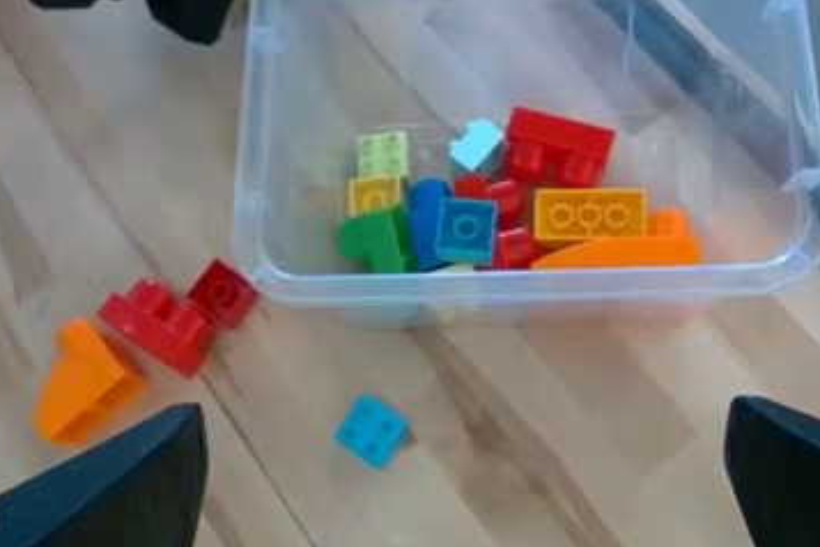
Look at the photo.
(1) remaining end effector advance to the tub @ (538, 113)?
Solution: about 376 mm
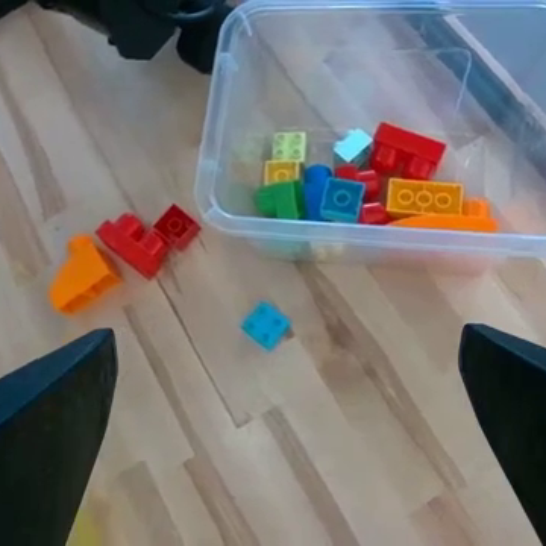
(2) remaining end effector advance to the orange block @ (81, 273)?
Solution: about 340 mm
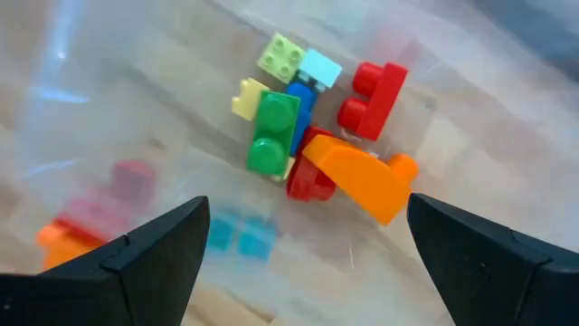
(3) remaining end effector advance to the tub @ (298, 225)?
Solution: about 153 mm
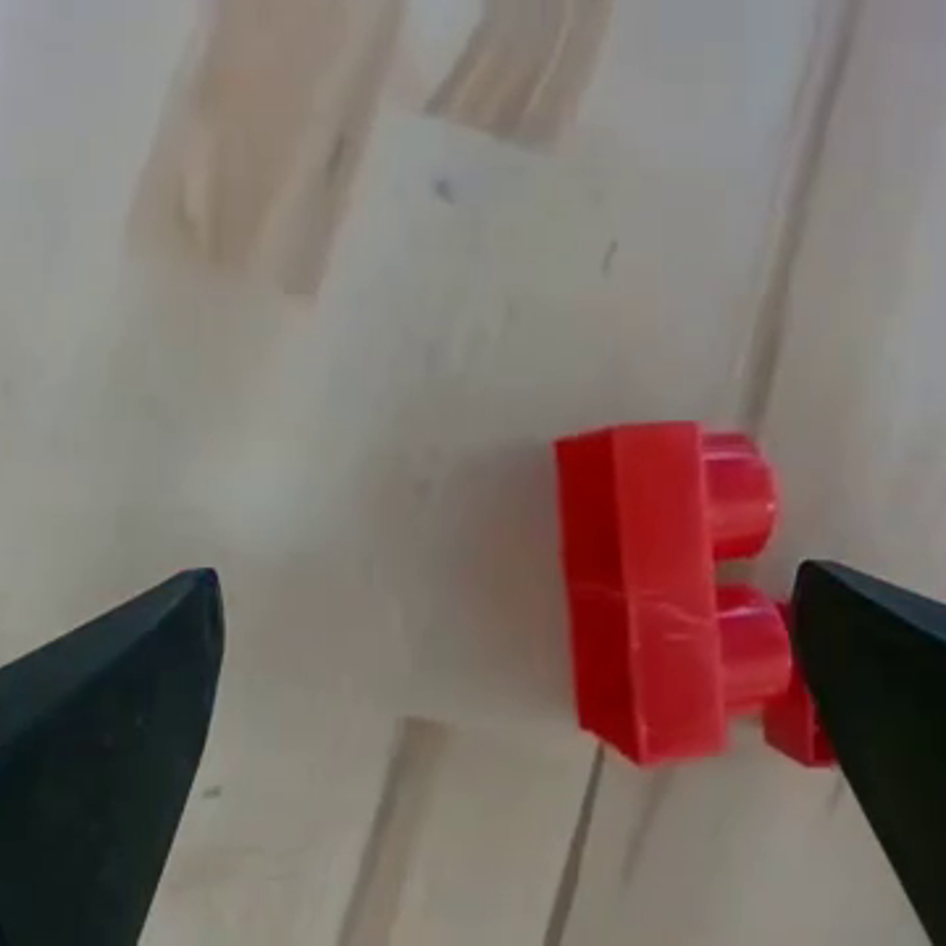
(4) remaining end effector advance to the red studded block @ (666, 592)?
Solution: about 46 mm
